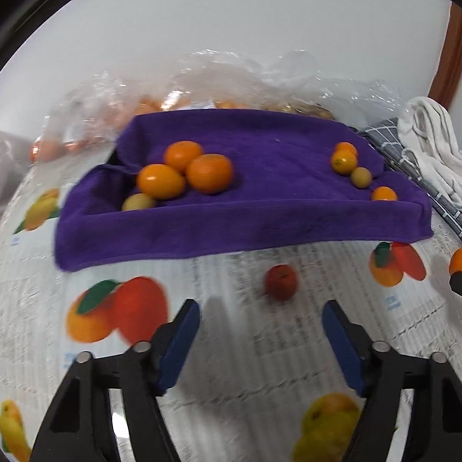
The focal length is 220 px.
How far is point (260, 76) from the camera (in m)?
0.29
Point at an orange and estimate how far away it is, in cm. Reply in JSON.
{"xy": [161, 182], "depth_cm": 16.3}
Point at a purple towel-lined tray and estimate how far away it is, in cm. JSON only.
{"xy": [277, 215], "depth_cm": 15.2}
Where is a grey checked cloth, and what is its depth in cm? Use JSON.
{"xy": [382, 135], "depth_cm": 31.9}
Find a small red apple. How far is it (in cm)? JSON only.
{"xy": [281, 279], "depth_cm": 13.6}
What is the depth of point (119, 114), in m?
0.22
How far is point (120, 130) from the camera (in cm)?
21.3
